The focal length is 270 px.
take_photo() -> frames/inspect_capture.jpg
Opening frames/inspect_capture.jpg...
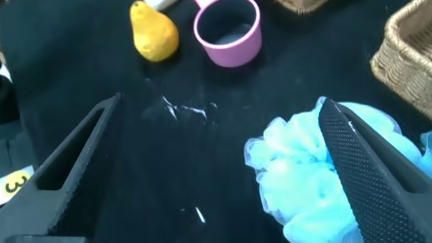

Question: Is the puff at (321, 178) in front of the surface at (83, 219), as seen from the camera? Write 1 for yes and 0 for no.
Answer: 0

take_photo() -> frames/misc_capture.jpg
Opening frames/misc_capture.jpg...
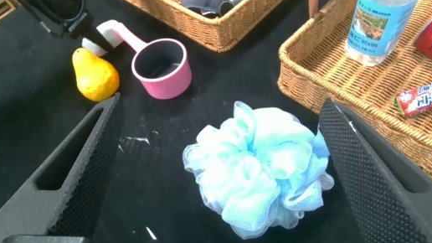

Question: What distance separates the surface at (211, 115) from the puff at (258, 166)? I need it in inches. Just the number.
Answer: 6.5

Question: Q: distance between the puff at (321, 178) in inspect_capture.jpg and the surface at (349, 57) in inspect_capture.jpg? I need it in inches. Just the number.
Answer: 7.8

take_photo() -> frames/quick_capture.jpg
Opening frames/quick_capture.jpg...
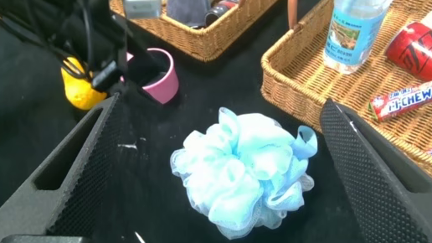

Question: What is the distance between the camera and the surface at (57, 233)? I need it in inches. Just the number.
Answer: 2.8

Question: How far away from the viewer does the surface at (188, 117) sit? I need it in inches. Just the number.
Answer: 17.0

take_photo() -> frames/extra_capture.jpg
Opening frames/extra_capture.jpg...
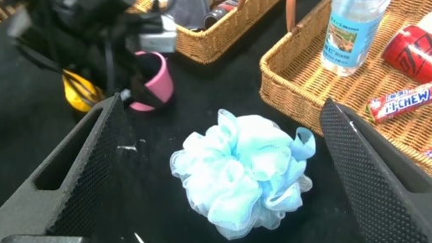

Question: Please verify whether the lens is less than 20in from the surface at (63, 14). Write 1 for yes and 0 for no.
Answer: 1

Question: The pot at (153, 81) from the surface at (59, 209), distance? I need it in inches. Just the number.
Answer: 13.1

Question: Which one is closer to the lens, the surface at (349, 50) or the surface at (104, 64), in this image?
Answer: surface at (104, 64)

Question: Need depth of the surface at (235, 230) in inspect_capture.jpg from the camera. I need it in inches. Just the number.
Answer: 12.2

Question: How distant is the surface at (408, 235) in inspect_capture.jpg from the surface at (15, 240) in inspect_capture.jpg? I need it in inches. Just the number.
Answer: 3.9

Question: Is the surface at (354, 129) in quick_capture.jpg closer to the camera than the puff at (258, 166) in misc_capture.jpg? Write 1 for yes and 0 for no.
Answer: 1

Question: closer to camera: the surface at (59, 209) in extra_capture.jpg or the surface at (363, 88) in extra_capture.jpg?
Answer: surface at (59, 209) in extra_capture.jpg

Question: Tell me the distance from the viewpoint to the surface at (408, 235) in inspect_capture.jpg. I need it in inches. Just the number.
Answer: 2.9

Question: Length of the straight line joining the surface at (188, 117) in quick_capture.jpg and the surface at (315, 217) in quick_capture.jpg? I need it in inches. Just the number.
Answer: 8.9

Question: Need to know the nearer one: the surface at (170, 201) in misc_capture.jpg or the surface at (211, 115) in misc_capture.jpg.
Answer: surface at (170, 201) in misc_capture.jpg

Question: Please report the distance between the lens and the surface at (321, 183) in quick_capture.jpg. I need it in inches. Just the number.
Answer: 13.7

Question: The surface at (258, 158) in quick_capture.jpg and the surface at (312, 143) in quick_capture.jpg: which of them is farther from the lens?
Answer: surface at (312, 143) in quick_capture.jpg

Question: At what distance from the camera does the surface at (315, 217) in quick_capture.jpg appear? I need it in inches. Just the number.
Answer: 12.9

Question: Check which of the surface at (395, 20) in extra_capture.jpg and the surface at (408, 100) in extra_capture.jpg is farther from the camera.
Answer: surface at (395, 20) in extra_capture.jpg

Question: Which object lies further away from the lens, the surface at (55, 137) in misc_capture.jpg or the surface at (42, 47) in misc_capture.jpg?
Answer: surface at (42, 47) in misc_capture.jpg

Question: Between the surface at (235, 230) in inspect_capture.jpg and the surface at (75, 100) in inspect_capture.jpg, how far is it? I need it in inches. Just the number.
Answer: 13.4

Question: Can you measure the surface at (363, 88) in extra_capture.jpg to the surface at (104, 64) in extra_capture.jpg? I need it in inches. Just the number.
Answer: 14.6

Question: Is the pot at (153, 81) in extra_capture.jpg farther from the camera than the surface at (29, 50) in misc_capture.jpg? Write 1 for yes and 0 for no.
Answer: 0

